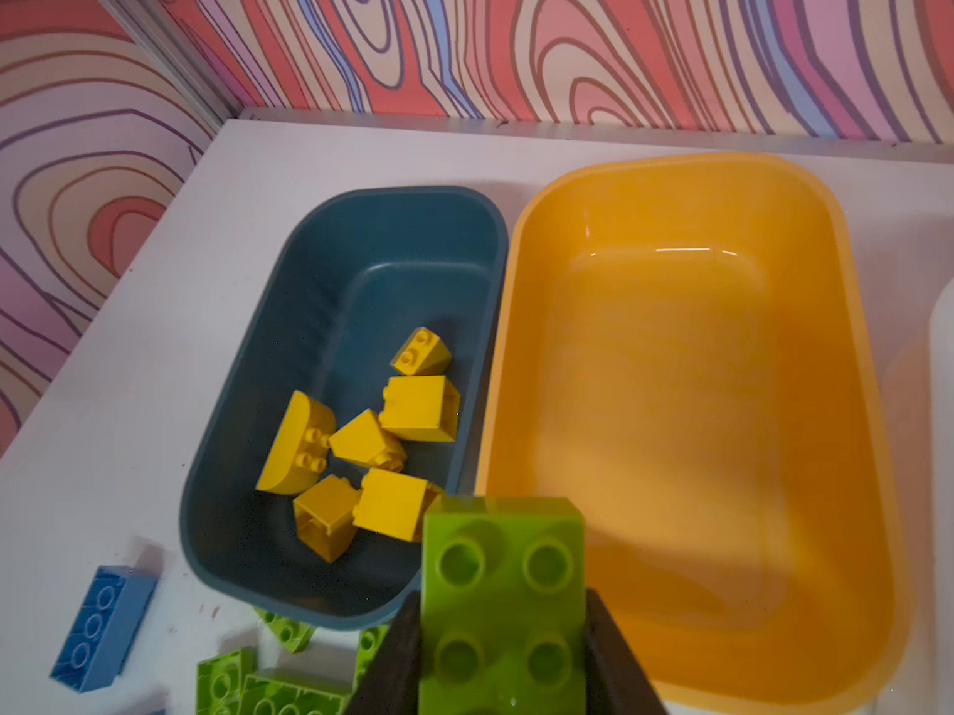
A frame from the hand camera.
Estimate the actual length of the yellow-orange rounded plastic tub. -> 25 cm
Let's figure out how wide the yellow-orange rounded plastic tub is. -> 17 cm
Camera distance of the yellow-orange rounded plastic tub? -> 25 cm
Compare the depth of the green brick seen at column 221, row 672 and the green lego seen at column 501, row 599. Which is farther? -> the green brick
